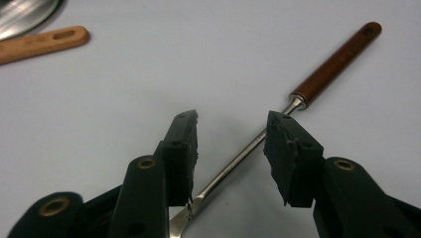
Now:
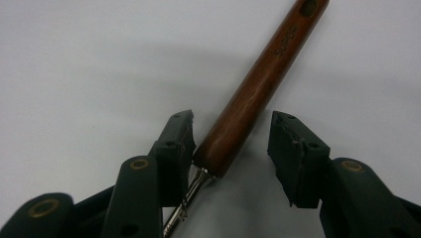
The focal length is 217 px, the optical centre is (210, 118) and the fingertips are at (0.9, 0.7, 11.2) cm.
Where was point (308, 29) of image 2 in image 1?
[367, 43]
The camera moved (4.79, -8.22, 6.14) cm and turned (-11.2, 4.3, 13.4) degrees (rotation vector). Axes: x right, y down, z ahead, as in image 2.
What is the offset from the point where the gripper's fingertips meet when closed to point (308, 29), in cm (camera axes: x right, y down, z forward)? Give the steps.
In image 1: (367, 43)
Lens distortion: small
Without the rotation = (367, 43) rotated by (11.2, -4.3, -13.4) degrees = (331, -39)
Shift in y = -39 − 29 = -68 px
Pixels from centre = -39 − 118 = -157 px
Depth = (focal length × move down − pixels from centre × move ahead) / shift = (217 × (-8.22) − (-157) × 6.14) / (-68) = (-1783.74 − (-963.98)) / (-68) = -819.76 / (-68) = 12.1 cm
Right of the camera = (x − centre x) × depth / focal length = (308 − 210) × 12.1 / 217 = 5.5 cm
Down from the camera = (y − centre y) × depth / focal length = (29 − 118) × 12.1 / 217 = -5.0 cm
Offset = (right, down, depth) − fingertips = (5.5, -5.0, 12.1) − (0.9, 0.7, 11.2) = (4.6, -5.7, 0.9) cm
Between the fingers? no
